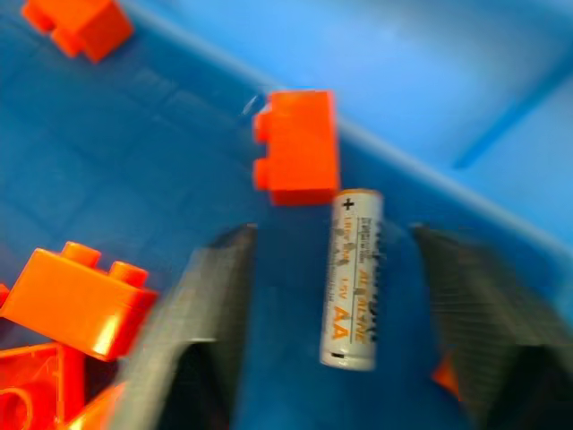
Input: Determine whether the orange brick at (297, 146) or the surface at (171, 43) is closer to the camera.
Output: the orange brick at (297, 146)
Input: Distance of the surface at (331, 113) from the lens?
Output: 11.2cm
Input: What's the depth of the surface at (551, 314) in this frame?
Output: 6.2cm
